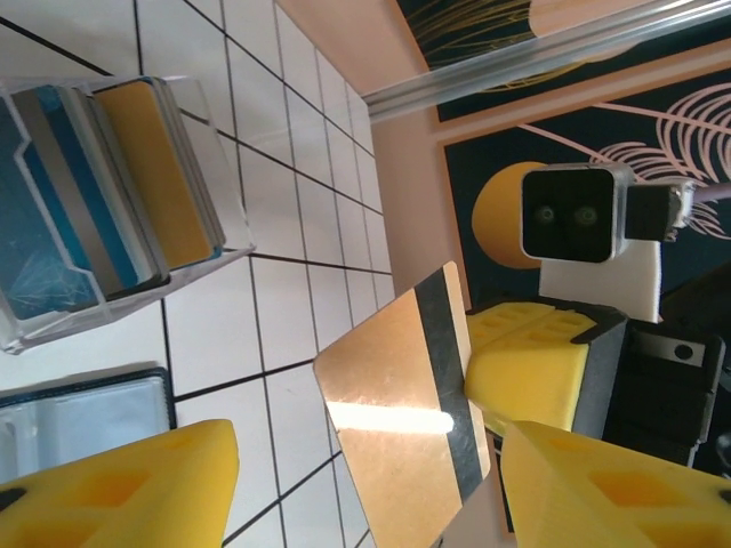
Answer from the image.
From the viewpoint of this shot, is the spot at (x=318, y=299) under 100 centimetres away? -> yes
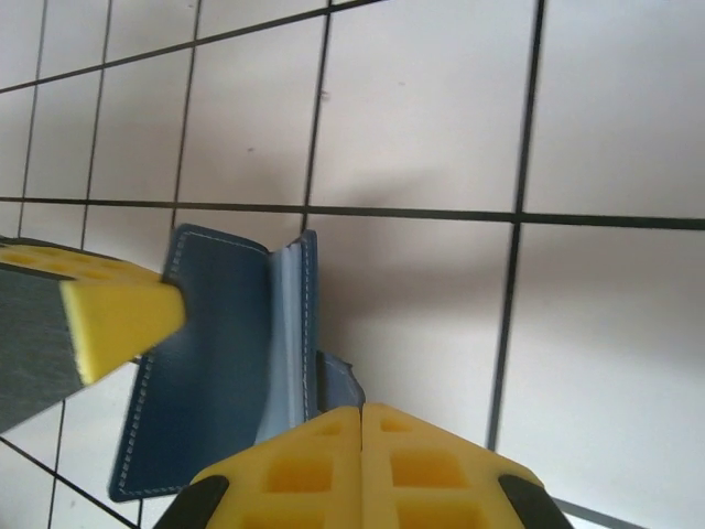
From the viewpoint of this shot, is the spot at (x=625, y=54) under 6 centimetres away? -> no
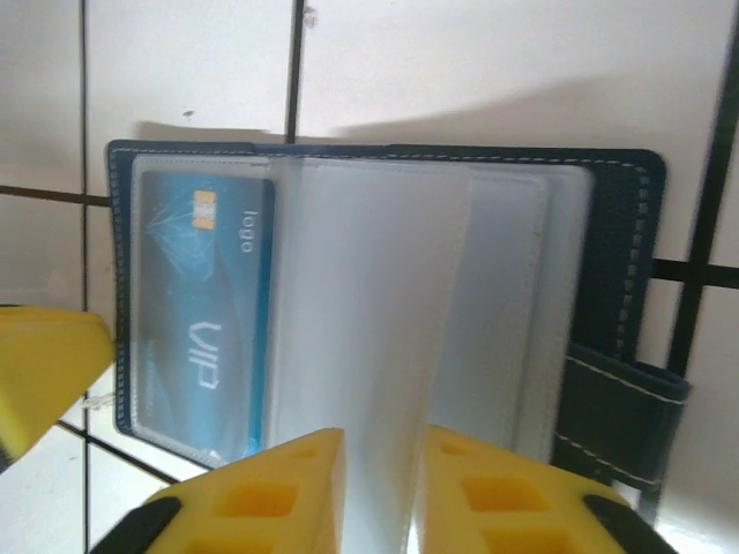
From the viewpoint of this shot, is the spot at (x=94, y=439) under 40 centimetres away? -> yes
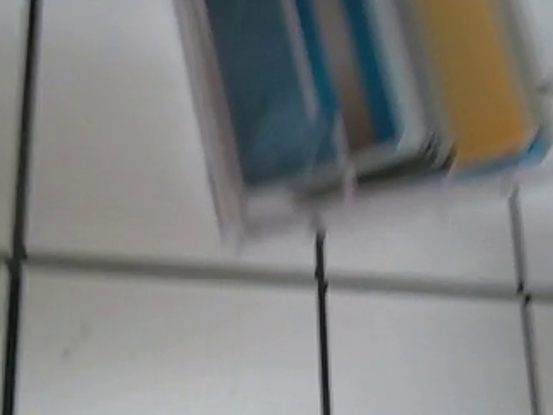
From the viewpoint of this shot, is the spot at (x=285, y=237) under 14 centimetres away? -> no
